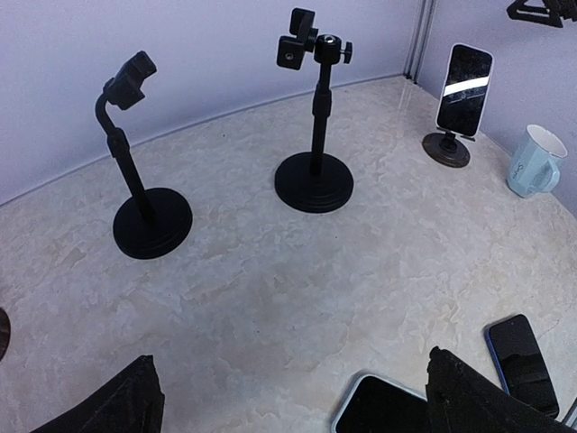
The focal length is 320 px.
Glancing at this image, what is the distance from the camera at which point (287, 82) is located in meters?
0.62

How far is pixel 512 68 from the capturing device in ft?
1.66

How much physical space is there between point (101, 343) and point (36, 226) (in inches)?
9.74

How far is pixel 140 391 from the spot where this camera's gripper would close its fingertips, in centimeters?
4.9

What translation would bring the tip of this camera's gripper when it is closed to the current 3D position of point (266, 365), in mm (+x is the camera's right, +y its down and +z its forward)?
(-24, 98, 200)

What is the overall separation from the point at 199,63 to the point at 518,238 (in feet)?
1.96

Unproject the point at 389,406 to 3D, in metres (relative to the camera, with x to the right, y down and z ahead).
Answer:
(0.095, 0.181, 0.258)

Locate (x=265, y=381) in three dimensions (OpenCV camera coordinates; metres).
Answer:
(-0.024, 0.161, 0.285)

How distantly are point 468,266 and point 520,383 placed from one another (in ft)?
0.55

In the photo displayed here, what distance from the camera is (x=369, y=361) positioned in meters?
0.30

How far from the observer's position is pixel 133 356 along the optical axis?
29.0 centimetres

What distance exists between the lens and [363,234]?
0.40 m

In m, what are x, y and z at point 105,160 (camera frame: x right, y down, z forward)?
(-0.321, -0.100, 0.489)

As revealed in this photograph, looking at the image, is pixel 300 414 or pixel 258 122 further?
pixel 258 122

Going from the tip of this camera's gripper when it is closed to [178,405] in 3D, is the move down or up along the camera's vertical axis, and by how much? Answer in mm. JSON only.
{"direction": "down", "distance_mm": 134}

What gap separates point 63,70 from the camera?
1.227 ft

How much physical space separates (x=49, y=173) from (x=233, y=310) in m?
0.45

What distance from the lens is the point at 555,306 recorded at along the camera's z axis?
0.33 m

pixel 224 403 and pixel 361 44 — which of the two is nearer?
pixel 224 403

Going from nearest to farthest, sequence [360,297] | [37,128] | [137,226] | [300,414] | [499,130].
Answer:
1. [300,414]
2. [360,297]
3. [137,226]
4. [37,128]
5. [499,130]

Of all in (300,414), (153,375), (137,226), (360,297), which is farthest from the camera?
(137,226)

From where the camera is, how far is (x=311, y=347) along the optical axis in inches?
12.15

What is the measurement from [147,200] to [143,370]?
0.32 meters

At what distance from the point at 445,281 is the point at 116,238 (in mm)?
423

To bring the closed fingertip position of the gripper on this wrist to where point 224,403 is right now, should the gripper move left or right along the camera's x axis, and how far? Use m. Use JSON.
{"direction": "left", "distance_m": 0.065}

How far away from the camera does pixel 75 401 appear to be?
0.25 m

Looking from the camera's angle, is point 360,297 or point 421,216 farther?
point 421,216
